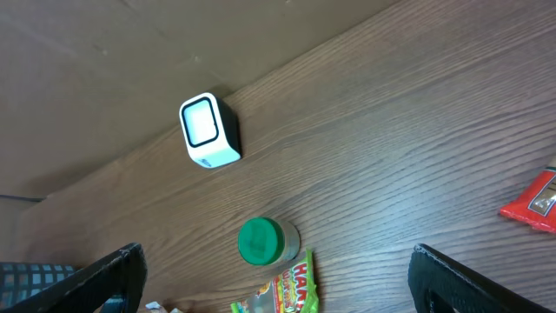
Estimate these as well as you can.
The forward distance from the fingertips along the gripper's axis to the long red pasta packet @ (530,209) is 18.8 cm.
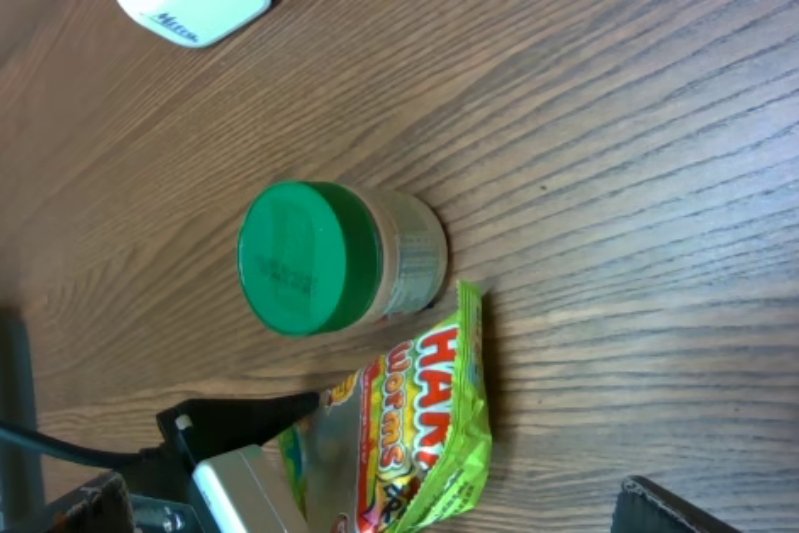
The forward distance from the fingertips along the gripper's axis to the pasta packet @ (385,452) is 11.9 cm.
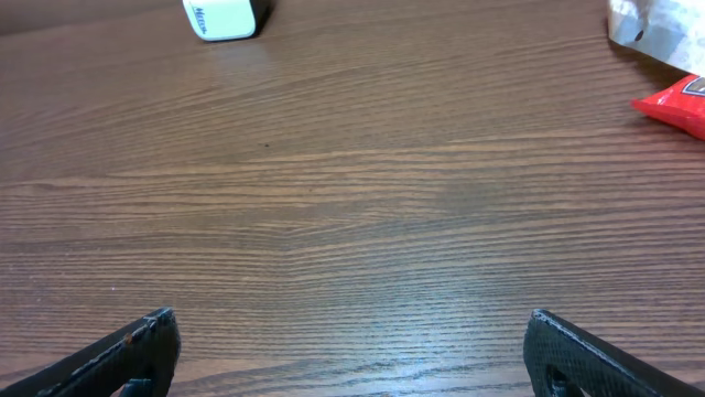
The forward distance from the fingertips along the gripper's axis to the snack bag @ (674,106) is 16.5 cm.
